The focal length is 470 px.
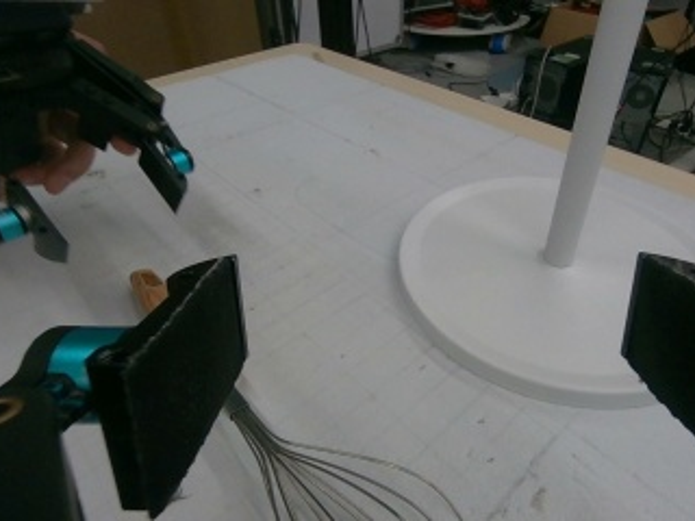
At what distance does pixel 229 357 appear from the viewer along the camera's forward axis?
3.67 inches

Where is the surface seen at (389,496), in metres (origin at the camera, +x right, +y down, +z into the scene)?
(0.019, 0.102, 0.203)

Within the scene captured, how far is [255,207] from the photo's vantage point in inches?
15.19

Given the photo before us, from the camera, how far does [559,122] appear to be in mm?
1618

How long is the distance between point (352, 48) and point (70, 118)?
1.352m

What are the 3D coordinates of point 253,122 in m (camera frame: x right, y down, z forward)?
(-0.100, -0.148, 0.516)

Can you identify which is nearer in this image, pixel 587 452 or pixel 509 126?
pixel 587 452

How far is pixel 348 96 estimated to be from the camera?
1.835 ft

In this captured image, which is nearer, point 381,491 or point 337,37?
point 381,491

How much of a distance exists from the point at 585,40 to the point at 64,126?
1.898m

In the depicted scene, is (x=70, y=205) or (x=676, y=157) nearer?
(x=70, y=205)

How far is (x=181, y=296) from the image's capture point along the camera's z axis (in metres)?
0.080

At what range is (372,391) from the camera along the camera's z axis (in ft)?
0.802

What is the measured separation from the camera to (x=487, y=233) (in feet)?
1.058

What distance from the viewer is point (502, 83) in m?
2.397

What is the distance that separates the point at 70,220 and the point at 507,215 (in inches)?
13.29

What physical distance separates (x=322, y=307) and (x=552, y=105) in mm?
1590
